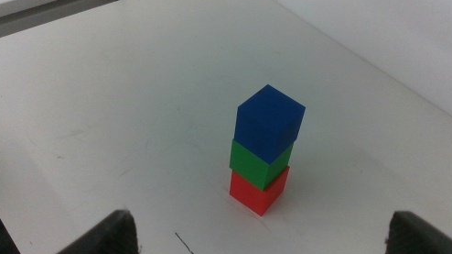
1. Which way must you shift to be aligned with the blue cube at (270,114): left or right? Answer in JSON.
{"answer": "right"}
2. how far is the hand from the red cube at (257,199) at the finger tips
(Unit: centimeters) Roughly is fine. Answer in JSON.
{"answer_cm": 37}
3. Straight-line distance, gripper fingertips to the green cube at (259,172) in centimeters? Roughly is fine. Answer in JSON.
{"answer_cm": 33}
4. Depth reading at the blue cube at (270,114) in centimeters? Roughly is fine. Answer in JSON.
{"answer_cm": 41}
